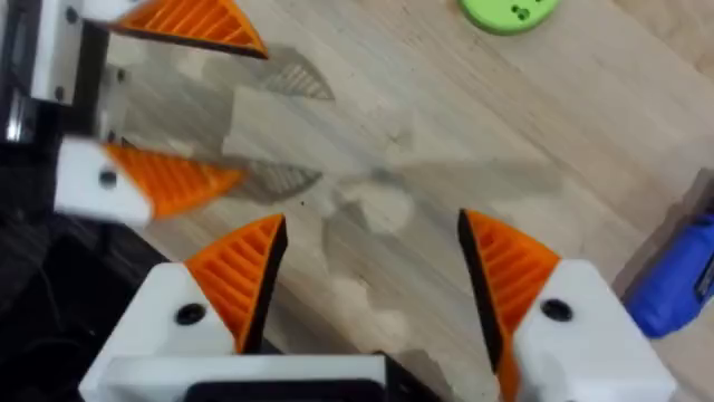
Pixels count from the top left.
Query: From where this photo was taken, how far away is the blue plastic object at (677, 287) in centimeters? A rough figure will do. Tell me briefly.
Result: 34 centimetres, roughly.
